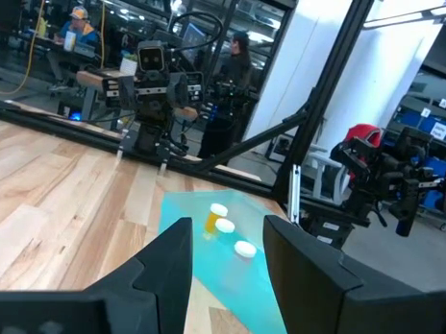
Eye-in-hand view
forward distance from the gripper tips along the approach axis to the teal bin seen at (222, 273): 222 mm
